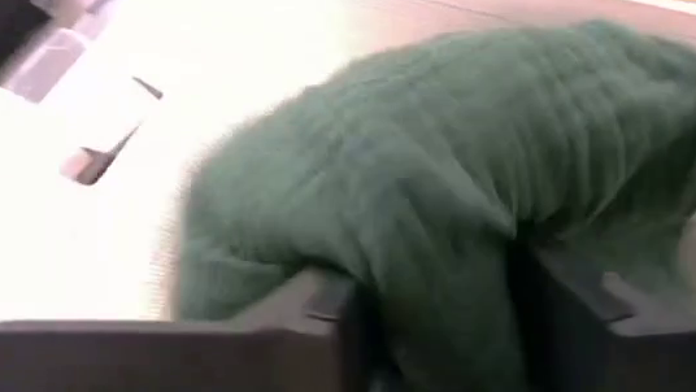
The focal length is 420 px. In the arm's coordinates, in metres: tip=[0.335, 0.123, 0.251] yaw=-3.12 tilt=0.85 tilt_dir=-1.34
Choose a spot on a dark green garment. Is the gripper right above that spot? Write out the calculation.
Dark green garment: pixel (442, 279)
Where the gripper would land: (450, 239)
Gap right in the image ≈ 0.002 m
Gap up in the image ≈ -0.016 m
Image right, in the arm's axes = (cos(yaw), sin(yaw)) = (cos(-3.12), sin(-3.12)) = (-1.000, -0.022)
Image up, in the arm's axes = (-sin(yaw), cos(yaw)) = (0.022, -1.000)
Move = gap right * image right + gap up * image up = 0.002 * (-1.000, -0.022) + (-0.016) * (0.022, -1.000) = (-0.002, 0.016) m
Target = tip + move = (0.335, 0.123) + (-0.002, 0.016) = (0.333, 0.139) m
Length of the move = sqrt((-0.002)^2 + 0.016^2) = 0.016 m
Lined up (within 0.02 m)? 0.016 < 0.02, so yes
